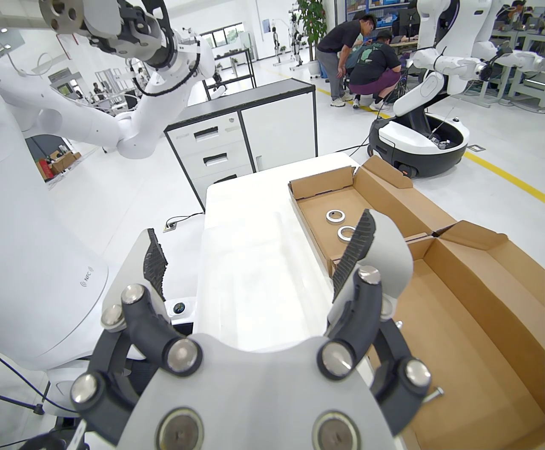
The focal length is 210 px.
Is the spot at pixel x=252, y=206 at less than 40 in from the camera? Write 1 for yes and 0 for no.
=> 1
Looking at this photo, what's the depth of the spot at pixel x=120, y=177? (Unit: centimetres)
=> 295.1
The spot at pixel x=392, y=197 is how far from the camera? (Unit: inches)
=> 20.1
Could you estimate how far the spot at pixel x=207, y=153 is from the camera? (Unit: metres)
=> 1.052
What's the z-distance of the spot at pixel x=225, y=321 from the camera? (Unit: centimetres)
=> 42.1
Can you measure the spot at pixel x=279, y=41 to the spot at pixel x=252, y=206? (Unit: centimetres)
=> 671.1
